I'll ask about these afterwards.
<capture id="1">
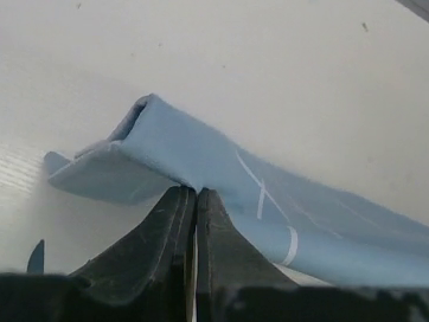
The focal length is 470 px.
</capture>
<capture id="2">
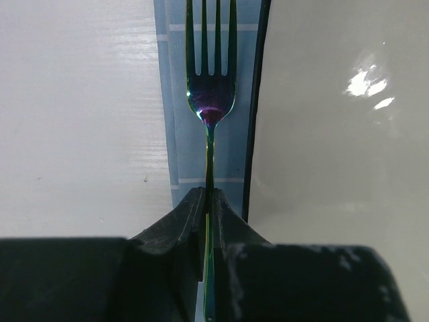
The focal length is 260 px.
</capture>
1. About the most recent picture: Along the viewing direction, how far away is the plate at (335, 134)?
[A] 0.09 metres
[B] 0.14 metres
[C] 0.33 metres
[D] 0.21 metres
[B]
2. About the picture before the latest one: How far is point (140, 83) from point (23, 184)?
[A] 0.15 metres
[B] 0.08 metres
[A]
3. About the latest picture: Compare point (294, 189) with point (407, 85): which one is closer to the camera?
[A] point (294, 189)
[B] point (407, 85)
[B]
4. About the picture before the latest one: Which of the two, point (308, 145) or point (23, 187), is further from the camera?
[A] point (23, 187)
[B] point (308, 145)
[B]
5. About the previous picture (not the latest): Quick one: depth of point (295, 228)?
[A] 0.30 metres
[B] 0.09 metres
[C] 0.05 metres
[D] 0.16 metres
[D]
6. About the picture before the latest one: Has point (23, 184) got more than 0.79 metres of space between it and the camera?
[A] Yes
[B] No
[B]
